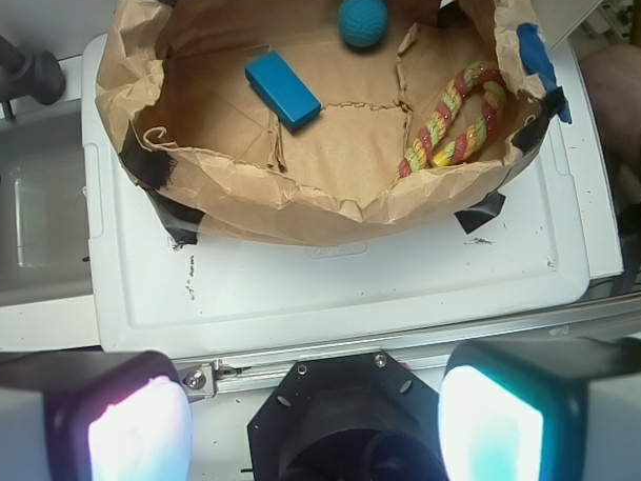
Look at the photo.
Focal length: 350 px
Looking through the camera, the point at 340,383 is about 0.254 meters away.
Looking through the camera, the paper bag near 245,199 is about 0.160 meters away.
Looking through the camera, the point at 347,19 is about 0.270 meters away.
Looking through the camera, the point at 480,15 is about 0.245 meters away.
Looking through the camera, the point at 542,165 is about 0.298 meters away.
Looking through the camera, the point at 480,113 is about 0.284 meters away.
